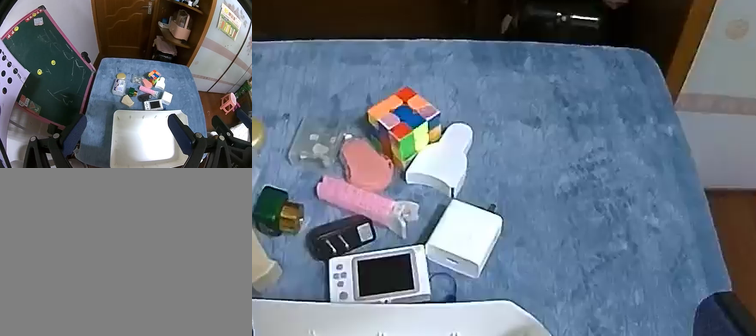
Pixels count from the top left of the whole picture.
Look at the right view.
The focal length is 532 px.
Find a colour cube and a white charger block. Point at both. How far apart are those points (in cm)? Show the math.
Colour cube: pixel (403, 125), depth ≈ 52.0 cm
White charger block: pixel (464, 237), depth ≈ 47.0 cm
Gap in the image plane ≈ 11.8 cm
Depth gap = 52.0 - 47.0 = 5.0 cm
Total distance = √(gap in the image plane² + depth gap²) = √(11.8² + 5.0²) = 12.8 cm
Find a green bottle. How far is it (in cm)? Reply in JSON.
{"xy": [278, 210], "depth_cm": 47.3}
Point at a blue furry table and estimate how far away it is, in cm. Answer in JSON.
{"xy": [622, 226], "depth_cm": 51.3}
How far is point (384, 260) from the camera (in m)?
0.457
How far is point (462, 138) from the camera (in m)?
0.557
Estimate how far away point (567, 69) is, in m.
0.657
